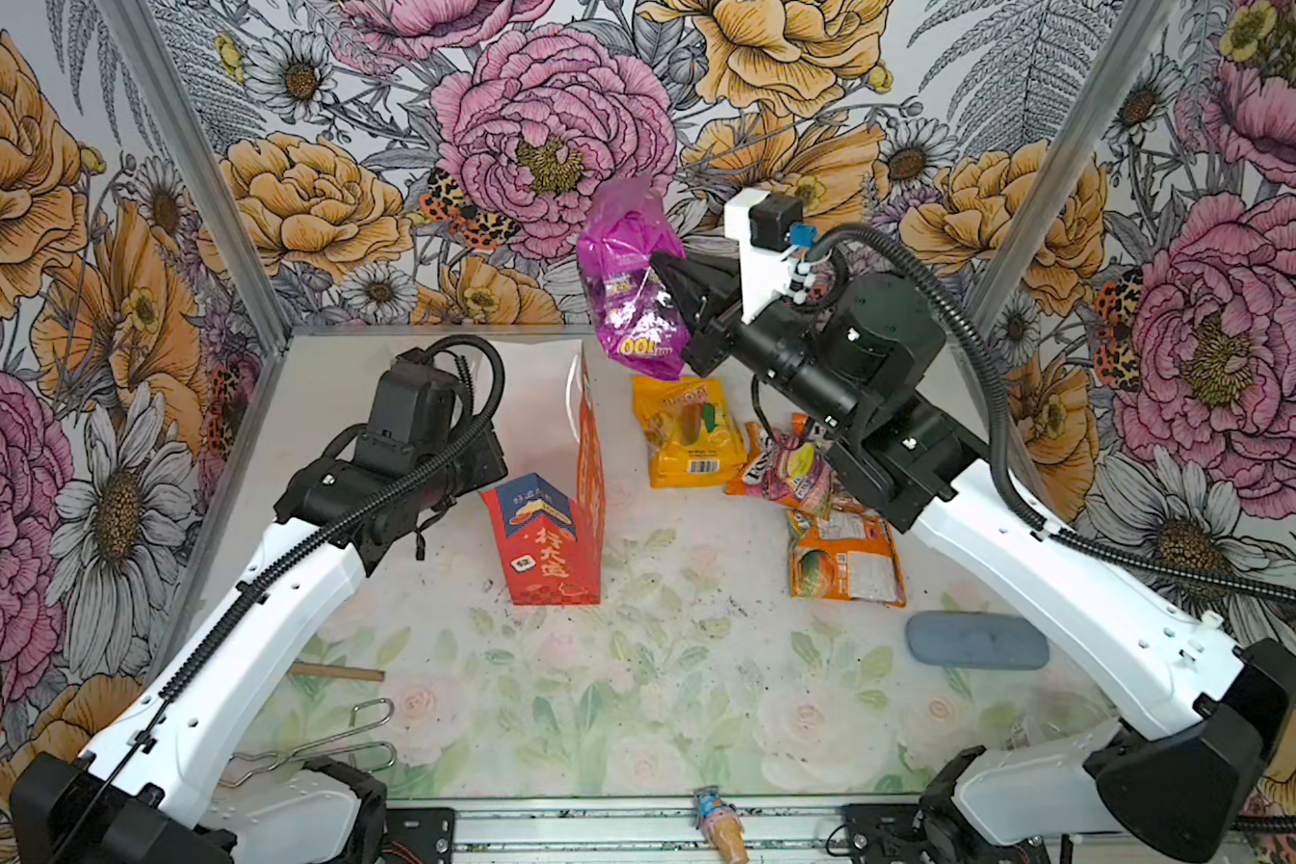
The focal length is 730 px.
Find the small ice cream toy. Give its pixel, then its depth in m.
(722, 825), 0.742 m
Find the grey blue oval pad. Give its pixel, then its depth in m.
(923, 632), 0.896 m
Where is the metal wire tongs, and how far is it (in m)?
(299, 752), 0.814 m
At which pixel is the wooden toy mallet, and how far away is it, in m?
(301, 668), 0.871 m
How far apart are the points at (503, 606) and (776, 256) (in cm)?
60.4
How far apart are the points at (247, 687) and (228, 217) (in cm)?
83.3
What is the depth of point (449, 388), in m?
0.59
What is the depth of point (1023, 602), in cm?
47.3
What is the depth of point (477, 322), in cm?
126.8
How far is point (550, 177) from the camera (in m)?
1.06
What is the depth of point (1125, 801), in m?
0.46
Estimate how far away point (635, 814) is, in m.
0.79
